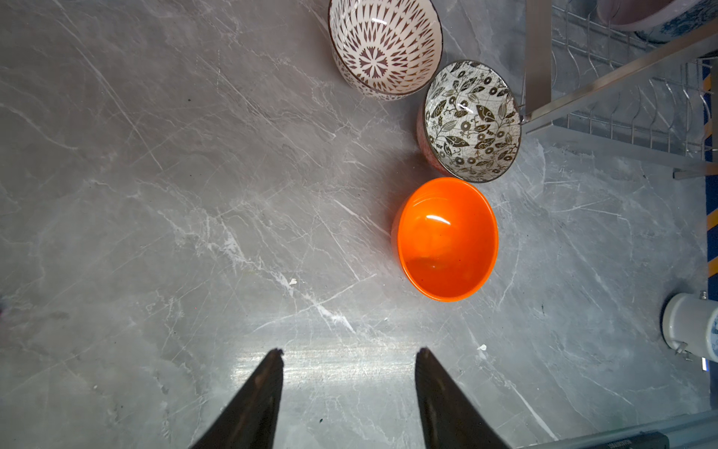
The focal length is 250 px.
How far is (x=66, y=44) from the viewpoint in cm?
21.7

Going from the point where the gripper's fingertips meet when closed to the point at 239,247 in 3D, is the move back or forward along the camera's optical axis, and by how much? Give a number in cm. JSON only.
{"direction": "forward", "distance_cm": 15.1}

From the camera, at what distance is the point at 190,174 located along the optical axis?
9.36 inches

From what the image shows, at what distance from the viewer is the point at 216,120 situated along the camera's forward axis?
0.805 ft

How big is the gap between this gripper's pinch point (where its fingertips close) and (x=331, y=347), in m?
0.19

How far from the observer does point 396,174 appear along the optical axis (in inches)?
11.49

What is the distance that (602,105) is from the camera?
1.257ft

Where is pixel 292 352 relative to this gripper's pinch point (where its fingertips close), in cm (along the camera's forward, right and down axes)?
(16.0, -5.9, 7.5)

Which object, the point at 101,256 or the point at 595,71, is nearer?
the point at 101,256

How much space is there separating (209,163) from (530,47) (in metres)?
0.38

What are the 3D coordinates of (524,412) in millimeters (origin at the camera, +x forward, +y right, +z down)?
(325, 224, 233)

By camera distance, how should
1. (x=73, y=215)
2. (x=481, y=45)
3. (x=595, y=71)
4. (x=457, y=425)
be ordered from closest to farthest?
1. (x=457, y=425)
2. (x=73, y=215)
3. (x=481, y=45)
4. (x=595, y=71)

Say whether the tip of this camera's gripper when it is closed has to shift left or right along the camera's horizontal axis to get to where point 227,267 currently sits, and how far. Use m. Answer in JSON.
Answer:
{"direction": "left", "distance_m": 0.119}

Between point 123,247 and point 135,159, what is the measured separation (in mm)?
74

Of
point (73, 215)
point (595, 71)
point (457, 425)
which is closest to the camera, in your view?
point (457, 425)

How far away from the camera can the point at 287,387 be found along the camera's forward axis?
253 mm

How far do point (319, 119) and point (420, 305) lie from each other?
0.23 meters

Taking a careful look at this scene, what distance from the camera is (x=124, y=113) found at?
0.743ft

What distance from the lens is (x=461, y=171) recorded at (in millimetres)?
288

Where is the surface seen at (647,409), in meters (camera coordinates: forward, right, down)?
(0.383, 0.451, 0.269)

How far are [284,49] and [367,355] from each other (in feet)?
1.05

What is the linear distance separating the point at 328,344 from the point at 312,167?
175 mm

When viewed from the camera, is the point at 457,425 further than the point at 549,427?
No

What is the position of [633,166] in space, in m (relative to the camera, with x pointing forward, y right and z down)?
(0.397, 0.446, -0.080)

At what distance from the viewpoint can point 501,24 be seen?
34.0 cm

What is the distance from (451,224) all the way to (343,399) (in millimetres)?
210

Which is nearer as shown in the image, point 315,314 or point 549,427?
point 315,314
